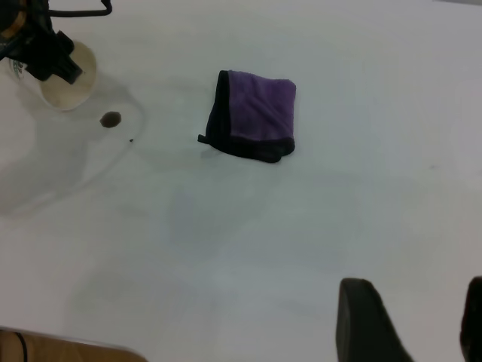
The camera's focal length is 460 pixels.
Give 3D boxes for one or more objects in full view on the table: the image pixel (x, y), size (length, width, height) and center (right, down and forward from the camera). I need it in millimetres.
purple cloth: [260, 108]; [100, 86, 20]; [26, -94, 596] mm

